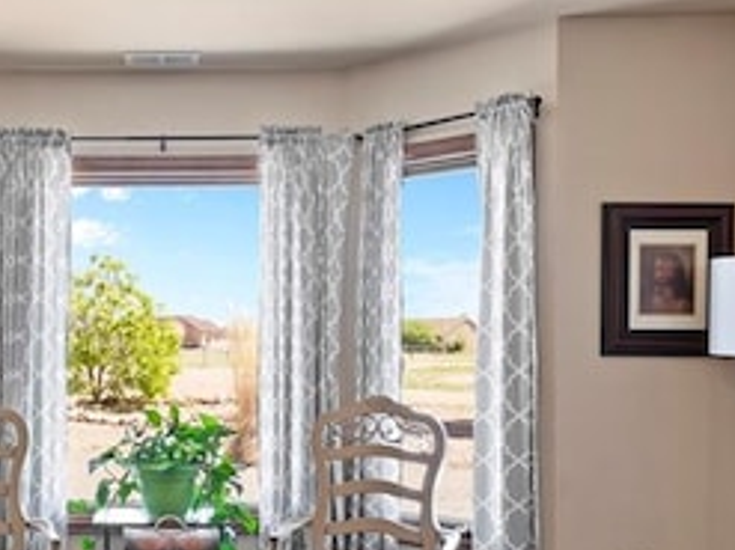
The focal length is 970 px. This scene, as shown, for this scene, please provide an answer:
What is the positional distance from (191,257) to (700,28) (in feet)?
7.28

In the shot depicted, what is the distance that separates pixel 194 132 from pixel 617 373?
80.3 inches

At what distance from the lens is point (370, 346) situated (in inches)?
167

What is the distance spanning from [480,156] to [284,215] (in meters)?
0.84

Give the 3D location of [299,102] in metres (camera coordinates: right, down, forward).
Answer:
(-0.33, -0.77, 4.47)

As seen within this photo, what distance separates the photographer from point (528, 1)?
3.74 m

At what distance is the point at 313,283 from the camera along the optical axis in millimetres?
4259

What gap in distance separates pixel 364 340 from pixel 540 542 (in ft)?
3.53

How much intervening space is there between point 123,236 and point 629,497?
93.6 inches

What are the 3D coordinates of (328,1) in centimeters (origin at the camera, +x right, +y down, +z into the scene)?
(-16, -98, 360)

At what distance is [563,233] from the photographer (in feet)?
12.8

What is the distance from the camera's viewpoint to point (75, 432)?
4.29 metres

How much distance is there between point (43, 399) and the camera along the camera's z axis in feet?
13.0

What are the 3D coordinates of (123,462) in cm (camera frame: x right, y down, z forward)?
(-102, 79, 392)

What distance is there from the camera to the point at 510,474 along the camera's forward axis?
3.87 metres

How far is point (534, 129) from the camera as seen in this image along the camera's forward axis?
4008 millimetres

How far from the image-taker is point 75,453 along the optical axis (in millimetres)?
4293

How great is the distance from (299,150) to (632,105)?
132 centimetres
